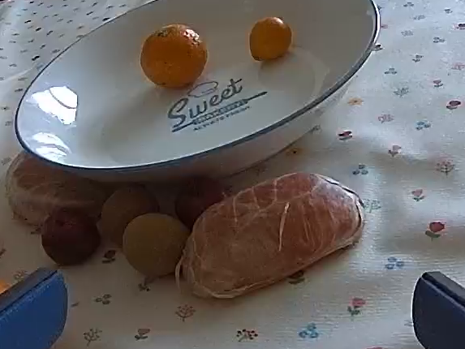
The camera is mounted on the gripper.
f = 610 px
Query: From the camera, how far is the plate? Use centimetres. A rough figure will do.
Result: 36 centimeters
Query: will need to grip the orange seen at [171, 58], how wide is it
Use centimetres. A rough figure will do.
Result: 4 centimeters
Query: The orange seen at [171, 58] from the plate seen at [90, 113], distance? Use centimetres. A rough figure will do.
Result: 6 centimeters
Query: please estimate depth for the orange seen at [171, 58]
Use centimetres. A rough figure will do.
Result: 36 centimeters
